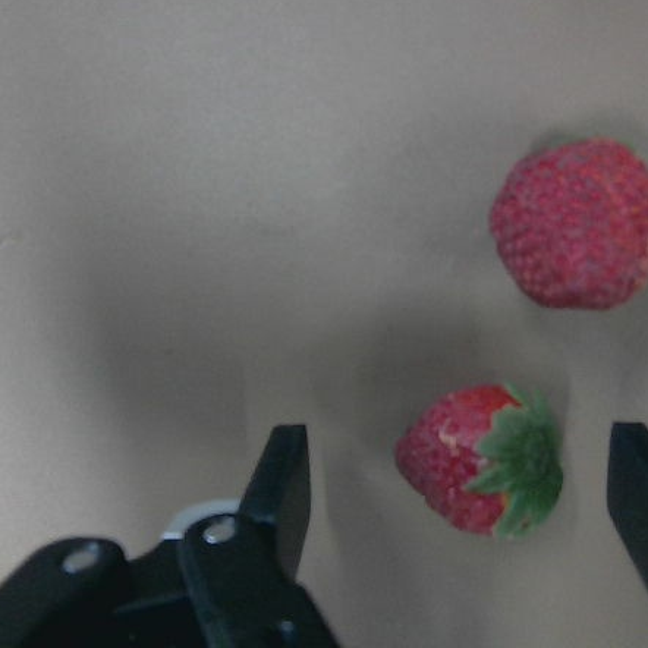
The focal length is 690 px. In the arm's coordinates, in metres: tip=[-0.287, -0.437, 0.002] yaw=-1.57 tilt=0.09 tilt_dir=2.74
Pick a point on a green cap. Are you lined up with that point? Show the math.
Green cap: at (524, 453)
Going straight down, the gripper lands at: (460, 459)
Gap right in the picture ≈ 0.012 m
Gap up in the picture ≈ 0.014 m
Picture right, in the arm's axes = (cos(yaw), sin(yaw)) = (cos(-1.57), sin(-1.57)) = (0.001, -1.000)
Picture up, in the arm's axes = (-sin(yaw), cos(yaw)) = (1.000, 0.001)
Move = gap right * picture right + gap up * picture up = 0.012 * (0.001, -1.000) + 0.014 * (1.000, 0.001) = (0.014, -0.012) m
Goal = tip + move = (-0.287, -0.437) + (0.014, -0.012) = (-0.273, -0.449) m
Distance to move = sqrt(0.014^2 + (-0.012)^2) = 0.018 m
Lined up (within 0.02 m)? 0.018 < 0.02, so yes
